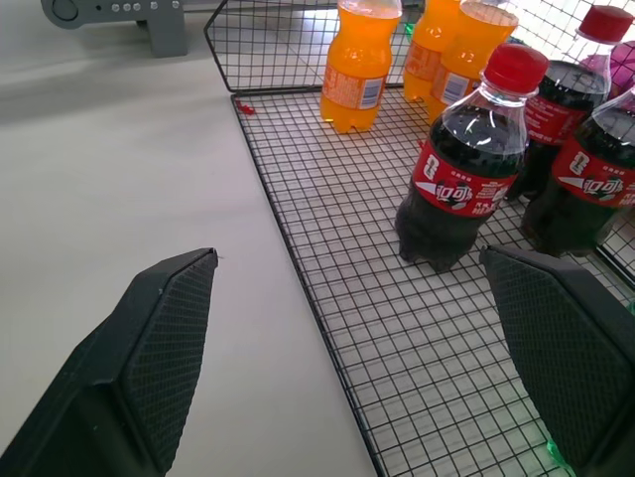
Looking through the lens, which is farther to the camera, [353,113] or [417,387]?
[353,113]

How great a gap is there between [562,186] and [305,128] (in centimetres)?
24.4

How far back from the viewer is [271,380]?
0.234m

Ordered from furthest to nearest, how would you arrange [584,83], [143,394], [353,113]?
[353,113] → [584,83] → [143,394]

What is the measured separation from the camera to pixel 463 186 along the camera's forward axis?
0.247 meters

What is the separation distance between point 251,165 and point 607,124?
0.274 metres

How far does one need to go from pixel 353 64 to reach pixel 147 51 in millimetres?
285

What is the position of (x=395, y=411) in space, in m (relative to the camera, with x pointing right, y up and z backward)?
(0.048, -0.103, -0.230)

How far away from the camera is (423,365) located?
0.252 metres

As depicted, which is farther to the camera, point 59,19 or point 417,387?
point 59,19

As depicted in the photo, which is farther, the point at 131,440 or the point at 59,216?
the point at 59,216

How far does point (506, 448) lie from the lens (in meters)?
0.224

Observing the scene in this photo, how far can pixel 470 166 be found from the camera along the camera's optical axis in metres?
0.238

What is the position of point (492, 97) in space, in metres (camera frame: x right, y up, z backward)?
(0.103, 0.079, -0.223)

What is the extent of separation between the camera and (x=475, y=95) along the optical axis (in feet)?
0.757

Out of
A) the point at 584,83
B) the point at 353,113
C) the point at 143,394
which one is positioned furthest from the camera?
the point at 353,113

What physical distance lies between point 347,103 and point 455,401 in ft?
0.928

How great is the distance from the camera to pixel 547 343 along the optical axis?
0.246ft

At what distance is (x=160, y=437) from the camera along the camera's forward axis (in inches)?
2.60

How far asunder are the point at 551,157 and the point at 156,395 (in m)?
0.356

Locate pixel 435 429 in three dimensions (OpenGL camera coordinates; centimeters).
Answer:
(7.1, -11.2, -22.6)

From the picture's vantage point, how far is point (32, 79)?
0.416m

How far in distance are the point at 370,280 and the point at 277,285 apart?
7.0 cm
